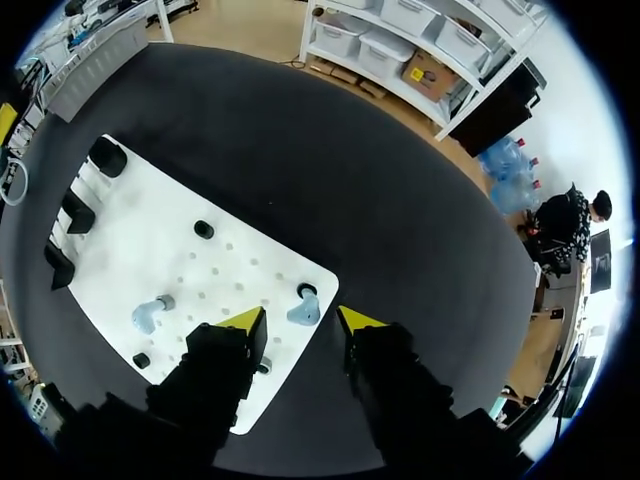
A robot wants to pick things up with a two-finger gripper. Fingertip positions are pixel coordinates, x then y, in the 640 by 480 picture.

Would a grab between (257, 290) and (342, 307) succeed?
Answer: Yes

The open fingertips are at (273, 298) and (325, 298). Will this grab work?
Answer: Yes

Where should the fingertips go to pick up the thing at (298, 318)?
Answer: [[263, 293], [335, 322]]

